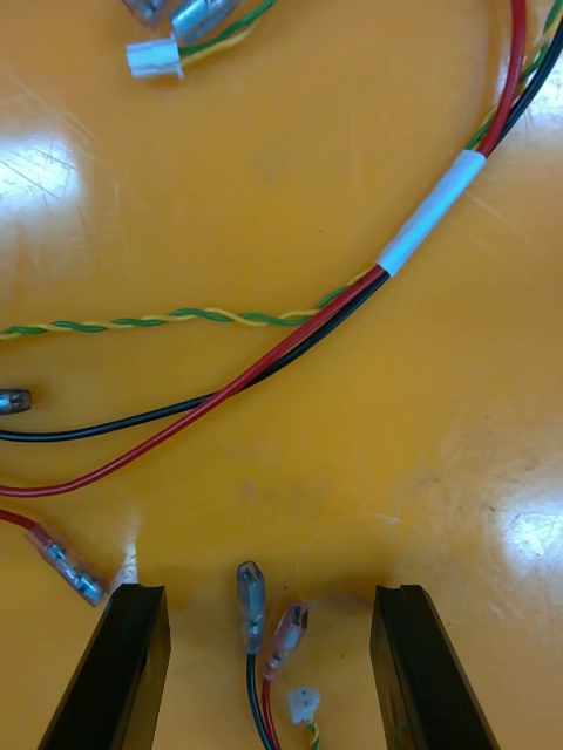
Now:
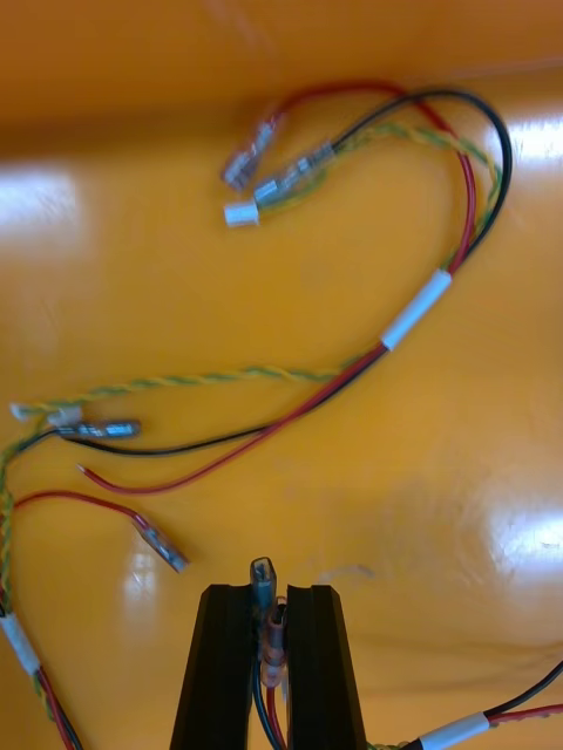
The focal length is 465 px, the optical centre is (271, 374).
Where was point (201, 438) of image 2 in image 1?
[118, 415]
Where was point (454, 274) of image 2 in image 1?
[489, 157]
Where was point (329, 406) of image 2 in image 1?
[301, 365]
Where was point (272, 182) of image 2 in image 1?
[199, 2]
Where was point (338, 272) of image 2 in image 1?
[310, 157]
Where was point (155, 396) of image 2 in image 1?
[47, 353]
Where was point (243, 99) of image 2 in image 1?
out of view
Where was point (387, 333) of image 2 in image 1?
[387, 251]
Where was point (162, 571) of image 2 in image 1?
[77, 601]
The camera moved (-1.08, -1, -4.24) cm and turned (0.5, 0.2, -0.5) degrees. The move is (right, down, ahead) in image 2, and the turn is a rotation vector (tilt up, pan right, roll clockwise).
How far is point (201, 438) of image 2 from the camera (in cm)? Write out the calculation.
In image 1: (118, 415)
Lens distortion: small
Corrected for the turn = (118, 415) rotated by (-0.5, -0.2, 0.5) degrees = (116, 418)
Parallax in x = 116 - 201 = -85 px
Pixels from centre = 116 - 271 = -155 px
Depth = (focal length × move right - pixels from centre × move ahead) / parallax = (465 × (-1.08) - (-155) × (-4.24)) / (-85) = (-502.2 - 657.2) / (-85) = -1159.4 / (-85) = 13.6 cm
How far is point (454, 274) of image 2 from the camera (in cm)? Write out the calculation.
In image 1: (489, 157)
Lens distortion: small
Corrected for the turn = (489, 157) rotated by (-0.5, -0.2, 0.5) degrees = (488, 164)
Parallax in y = 164 - 274 = -110 px
Pixels from centre = 164 - 374 = -210 px
Depth = (focal length × move down - pixels from centre × move ahead) / parallax = (465 × (-1) - (-210) × (-4.24)) / (-110) = (-465 - 890.4) / (-110) = -1355.4 / (-110) = 12.3 cm
